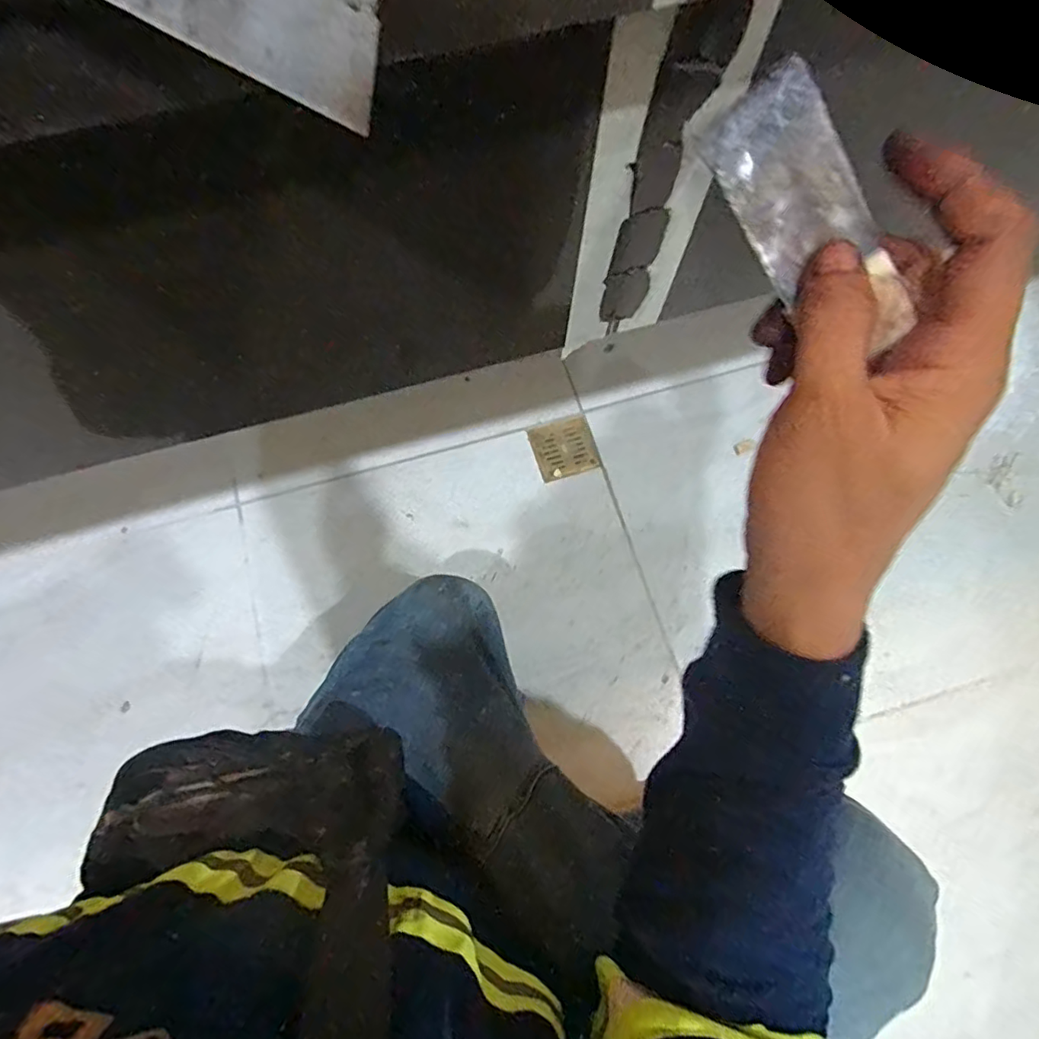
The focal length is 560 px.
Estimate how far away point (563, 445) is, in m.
0.968
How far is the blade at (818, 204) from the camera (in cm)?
19.7
